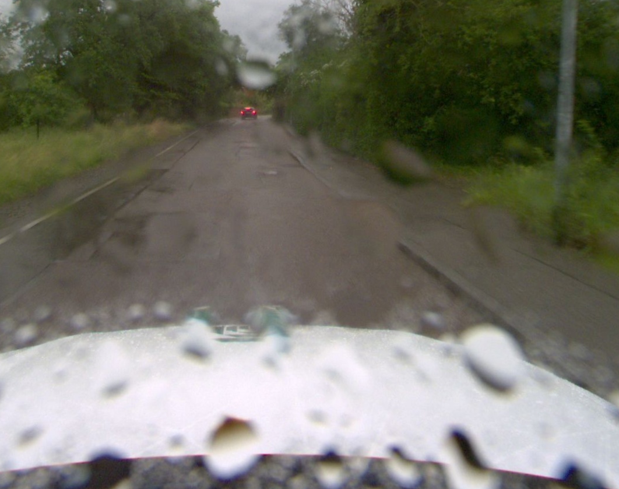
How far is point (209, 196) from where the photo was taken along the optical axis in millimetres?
9973

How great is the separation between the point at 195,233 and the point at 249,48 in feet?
187

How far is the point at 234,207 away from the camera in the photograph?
8972 mm

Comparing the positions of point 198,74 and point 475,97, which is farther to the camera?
point 198,74

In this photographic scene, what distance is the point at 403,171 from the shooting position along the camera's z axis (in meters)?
13.6

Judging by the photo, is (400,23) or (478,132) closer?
(400,23)

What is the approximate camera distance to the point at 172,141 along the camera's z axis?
2619 cm

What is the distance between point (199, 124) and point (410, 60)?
107 ft

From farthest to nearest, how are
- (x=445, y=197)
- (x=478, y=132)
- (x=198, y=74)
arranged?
(x=198, y=74), (x=478, y=132), (x=445, y=197)

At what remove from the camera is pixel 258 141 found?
85.4 feet

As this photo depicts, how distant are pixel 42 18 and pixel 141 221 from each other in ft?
75.6

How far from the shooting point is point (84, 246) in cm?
647

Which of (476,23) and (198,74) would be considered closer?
(476,23)

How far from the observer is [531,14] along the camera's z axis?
11.6 metres

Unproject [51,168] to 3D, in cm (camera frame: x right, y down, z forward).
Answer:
(-603, -166, 1251)

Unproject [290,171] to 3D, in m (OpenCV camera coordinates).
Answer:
(-0.47, -1.72, 13.64)

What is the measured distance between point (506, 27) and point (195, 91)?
30.1 m

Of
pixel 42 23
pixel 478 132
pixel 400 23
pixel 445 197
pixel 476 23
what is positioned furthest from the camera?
pixel 42 23

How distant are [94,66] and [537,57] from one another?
766 inches

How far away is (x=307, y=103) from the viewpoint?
26.2m

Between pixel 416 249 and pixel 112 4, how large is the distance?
2827cm

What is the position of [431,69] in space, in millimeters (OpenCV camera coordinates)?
(2826, -3984, 13097)

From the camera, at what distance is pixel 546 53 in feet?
39.7
